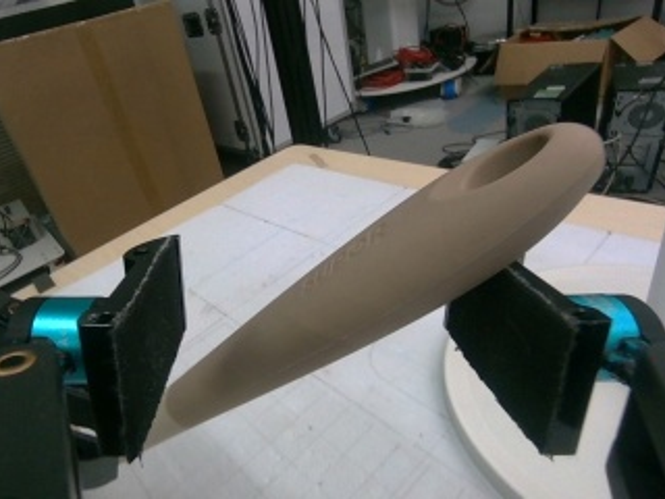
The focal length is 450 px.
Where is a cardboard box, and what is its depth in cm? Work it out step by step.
Pixel: (90, 86)
Opposite edges: (22, 155), (190, 68)
Apparent size = √((190 - 22)² + (155 - 68)²) = 189 px
Actual size ≈ 73.2 cm
Depth = focal length · actual size / apparent size = 450 · 73.2 / 189 = 174.3 cm
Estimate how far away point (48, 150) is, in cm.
168.2
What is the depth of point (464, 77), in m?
2.80
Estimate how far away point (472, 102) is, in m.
2.51
